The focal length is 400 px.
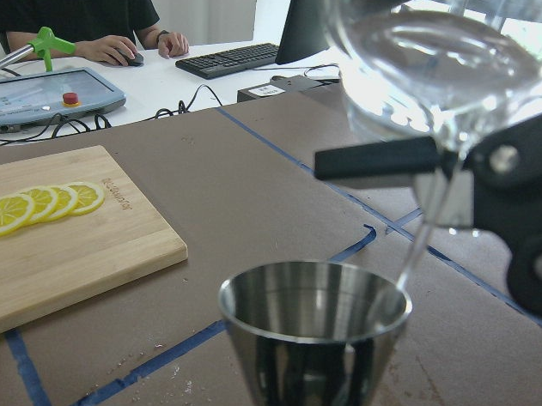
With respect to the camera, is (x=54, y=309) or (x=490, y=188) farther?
(x=54, y=309)

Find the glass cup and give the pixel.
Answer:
(434,66)

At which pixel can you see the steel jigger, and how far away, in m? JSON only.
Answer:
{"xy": [313, 342], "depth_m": 0.146}

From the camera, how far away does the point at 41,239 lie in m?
0.379

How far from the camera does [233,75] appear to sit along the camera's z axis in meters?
1.188

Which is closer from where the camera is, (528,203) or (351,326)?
(528,203)

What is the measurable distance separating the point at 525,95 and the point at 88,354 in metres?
0.324

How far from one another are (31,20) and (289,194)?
1.170 metres

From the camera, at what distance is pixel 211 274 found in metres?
0.391

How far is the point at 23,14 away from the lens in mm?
1206

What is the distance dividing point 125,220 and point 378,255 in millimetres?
275

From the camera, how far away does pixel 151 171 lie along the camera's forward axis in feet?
1.735

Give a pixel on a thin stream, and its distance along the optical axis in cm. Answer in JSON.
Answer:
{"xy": [422, 233], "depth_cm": 46.9}

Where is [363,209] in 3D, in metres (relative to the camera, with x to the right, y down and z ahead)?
(0.119, 0.009, 0.513)

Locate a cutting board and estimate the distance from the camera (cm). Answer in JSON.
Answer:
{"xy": [74, 255], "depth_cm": 36.7}

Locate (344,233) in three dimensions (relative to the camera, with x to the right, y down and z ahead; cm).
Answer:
(8.6, 3.5, 47.0)

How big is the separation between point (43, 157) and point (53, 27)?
0.998 meters

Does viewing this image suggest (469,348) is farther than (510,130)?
Yes

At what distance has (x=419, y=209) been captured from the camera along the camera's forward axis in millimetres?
529

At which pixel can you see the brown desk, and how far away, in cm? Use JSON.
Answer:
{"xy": [245, 194], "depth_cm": 51.1}

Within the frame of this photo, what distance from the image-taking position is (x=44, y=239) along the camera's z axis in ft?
1.243

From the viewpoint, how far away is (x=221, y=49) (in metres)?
1.393
